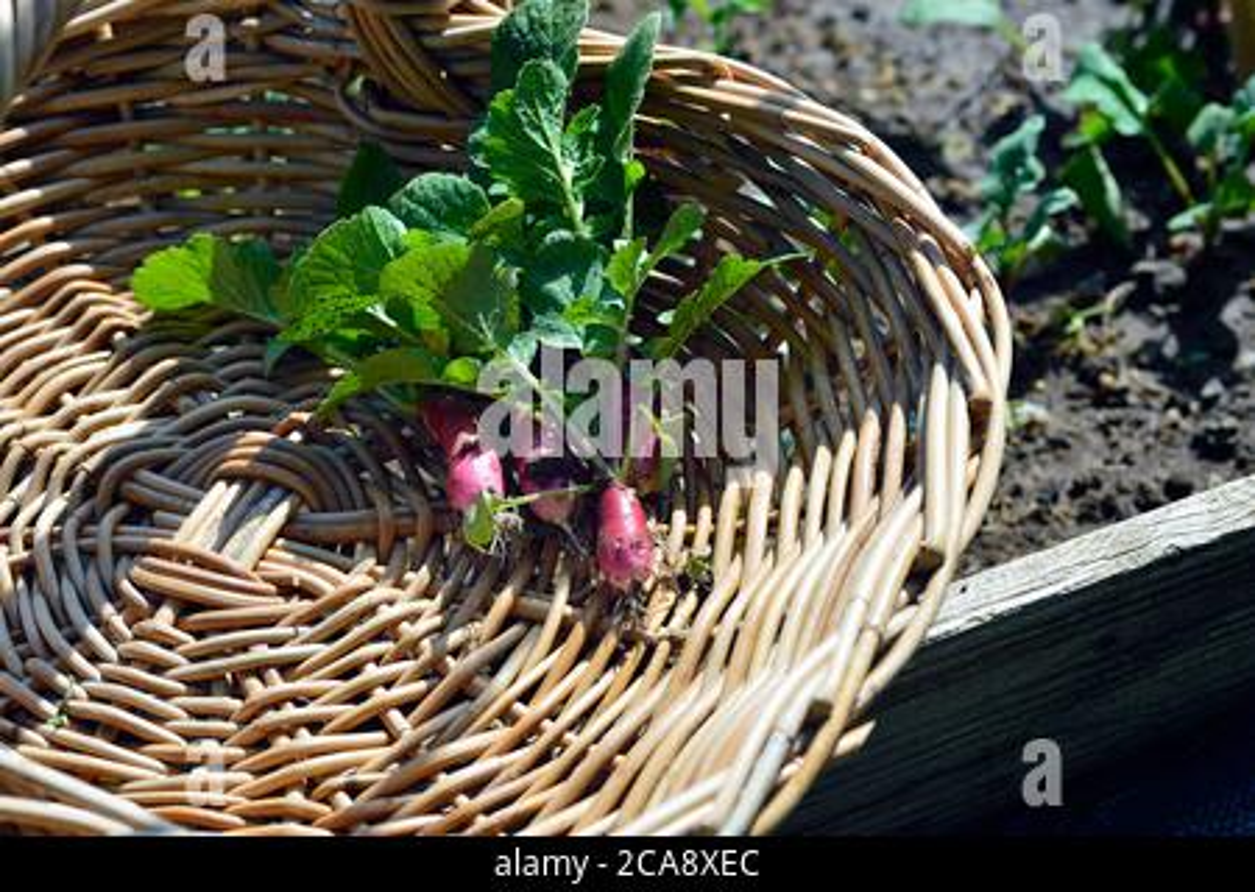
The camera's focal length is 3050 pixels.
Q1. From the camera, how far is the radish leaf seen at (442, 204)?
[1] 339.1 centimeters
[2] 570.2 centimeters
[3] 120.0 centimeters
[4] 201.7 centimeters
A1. 3

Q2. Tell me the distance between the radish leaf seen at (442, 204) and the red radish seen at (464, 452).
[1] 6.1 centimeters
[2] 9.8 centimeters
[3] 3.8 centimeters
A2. 2

